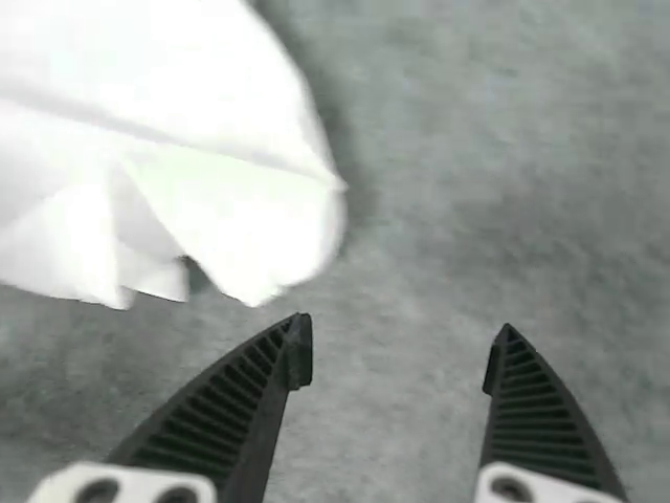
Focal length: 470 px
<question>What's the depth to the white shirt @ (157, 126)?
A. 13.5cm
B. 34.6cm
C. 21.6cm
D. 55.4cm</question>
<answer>C</answer>
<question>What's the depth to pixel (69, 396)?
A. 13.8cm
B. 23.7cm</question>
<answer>B</answer>
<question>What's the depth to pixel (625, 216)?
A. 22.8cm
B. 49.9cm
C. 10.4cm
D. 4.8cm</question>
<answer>A</answer>
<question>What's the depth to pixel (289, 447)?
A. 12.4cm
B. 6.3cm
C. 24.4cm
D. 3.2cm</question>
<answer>C</answer>
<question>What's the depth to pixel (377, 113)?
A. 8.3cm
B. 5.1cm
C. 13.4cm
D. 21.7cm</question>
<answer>D</answer>
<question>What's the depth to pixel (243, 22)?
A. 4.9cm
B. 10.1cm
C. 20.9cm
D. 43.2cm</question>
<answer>C</answer>
